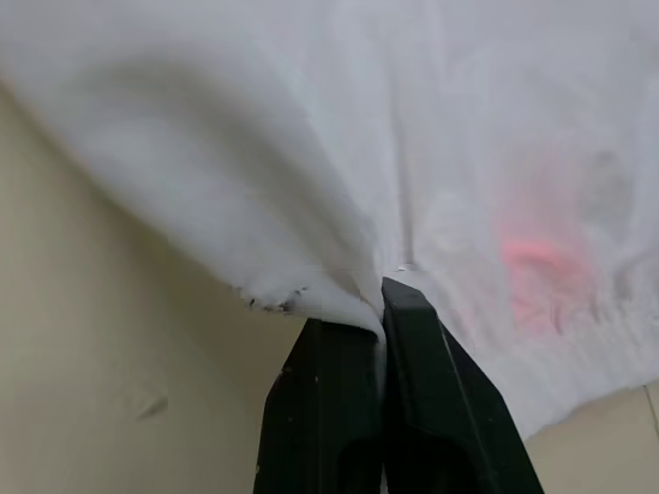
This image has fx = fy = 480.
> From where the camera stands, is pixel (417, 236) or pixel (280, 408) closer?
pixel (280, 408)
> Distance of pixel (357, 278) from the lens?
8.1 cm
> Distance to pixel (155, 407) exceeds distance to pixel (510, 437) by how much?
4.1 cm
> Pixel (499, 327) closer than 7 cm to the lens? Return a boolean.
false
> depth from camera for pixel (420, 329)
7.0 cm
